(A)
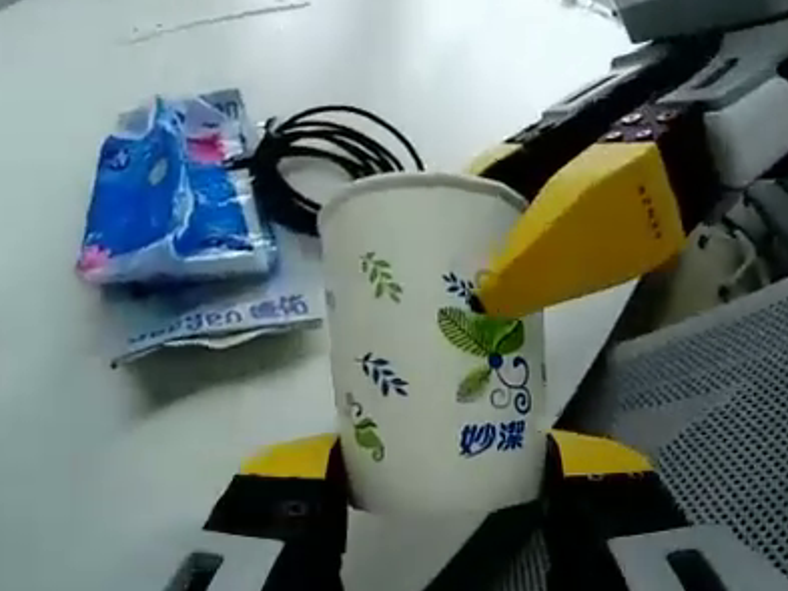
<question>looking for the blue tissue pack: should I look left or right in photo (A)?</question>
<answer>Left.</answer>
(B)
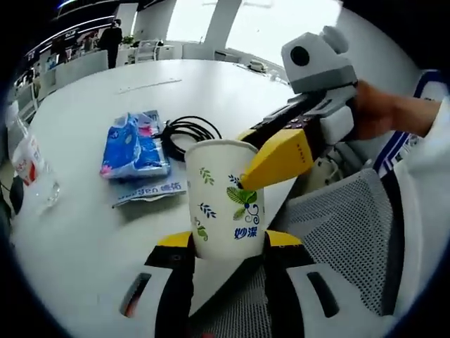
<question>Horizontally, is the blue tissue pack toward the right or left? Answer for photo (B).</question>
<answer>Left.</answer>
